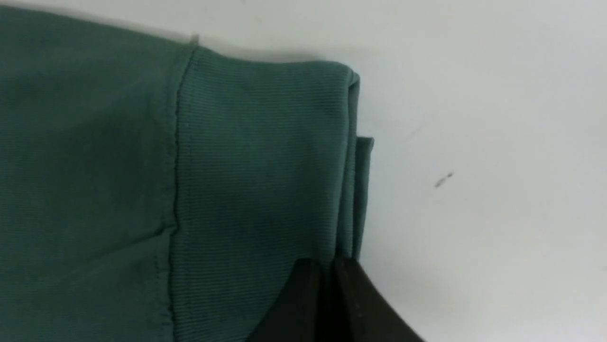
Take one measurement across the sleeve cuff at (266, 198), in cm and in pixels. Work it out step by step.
Actual size ≈ 5.1 cm
Opposite edges: (177, 194), (353, 203)
Size in pixels = √((353 - 177)² + (203 - 194)²) = 176 px
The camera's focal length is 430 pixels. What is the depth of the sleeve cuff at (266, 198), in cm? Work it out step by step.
Depth = focal length × actual size / size in pixels = 430 × 5.1 / 176 = 12.5 cm
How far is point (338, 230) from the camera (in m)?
0.12
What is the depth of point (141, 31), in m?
0.15
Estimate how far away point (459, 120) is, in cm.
12.6
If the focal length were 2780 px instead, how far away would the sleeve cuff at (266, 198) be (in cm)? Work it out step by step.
Depth = focal length × actual size / size in pixels = 2780 × 5.1 / 176 = 80.6 cm
